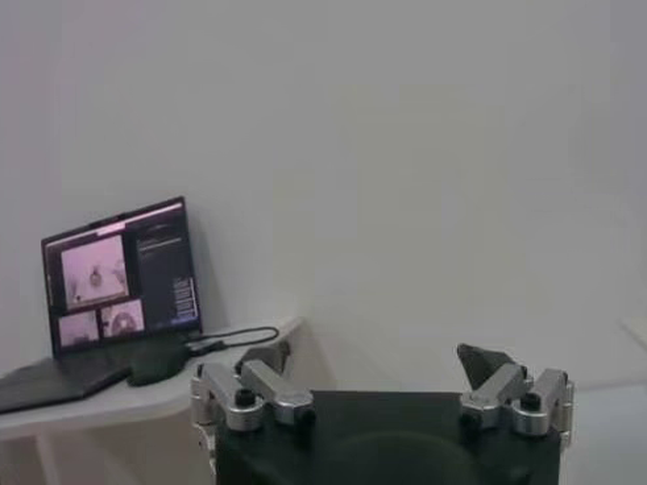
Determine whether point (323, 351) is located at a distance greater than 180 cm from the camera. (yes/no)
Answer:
No
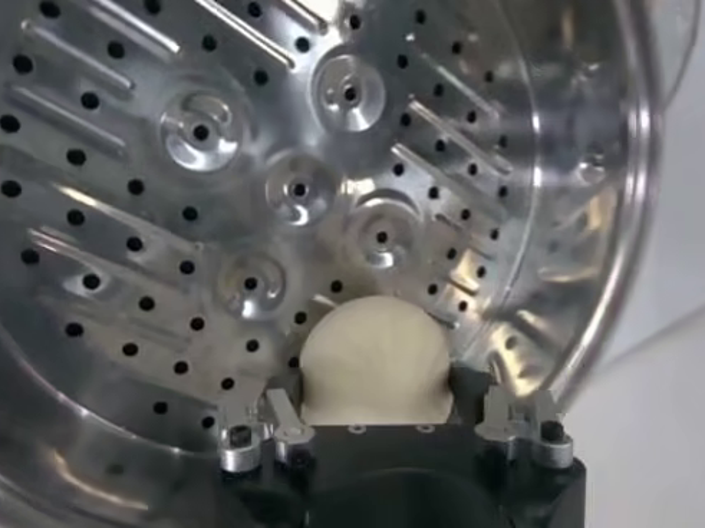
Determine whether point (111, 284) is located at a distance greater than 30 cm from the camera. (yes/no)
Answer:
No
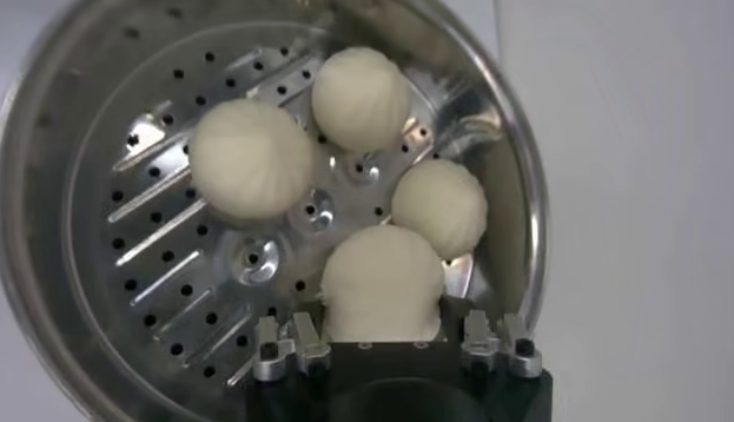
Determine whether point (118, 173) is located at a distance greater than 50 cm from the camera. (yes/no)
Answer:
No
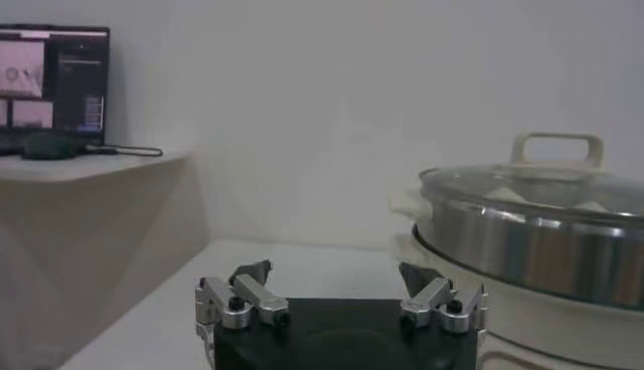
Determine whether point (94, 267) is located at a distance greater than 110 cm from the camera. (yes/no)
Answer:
No
